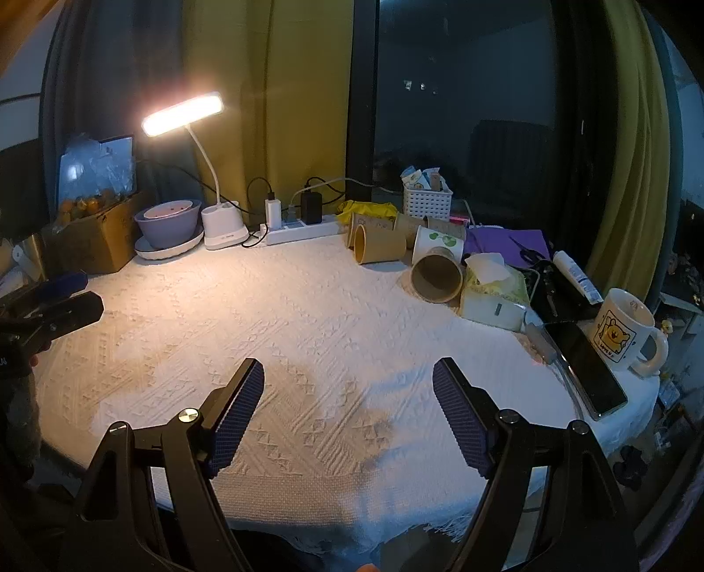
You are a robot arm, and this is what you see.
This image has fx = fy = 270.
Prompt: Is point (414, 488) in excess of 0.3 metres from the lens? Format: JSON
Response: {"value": false}

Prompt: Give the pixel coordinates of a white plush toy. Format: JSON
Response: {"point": null}

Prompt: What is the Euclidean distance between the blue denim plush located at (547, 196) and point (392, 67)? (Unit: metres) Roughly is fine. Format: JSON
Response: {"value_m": null}

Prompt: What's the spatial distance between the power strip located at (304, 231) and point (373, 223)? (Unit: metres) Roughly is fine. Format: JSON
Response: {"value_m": 0.16}

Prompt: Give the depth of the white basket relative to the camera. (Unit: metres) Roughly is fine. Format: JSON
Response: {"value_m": 0.52}

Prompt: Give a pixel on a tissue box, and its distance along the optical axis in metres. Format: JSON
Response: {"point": [493, 286], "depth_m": 0.30}

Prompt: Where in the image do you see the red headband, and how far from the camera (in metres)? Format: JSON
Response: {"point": null, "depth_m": null}

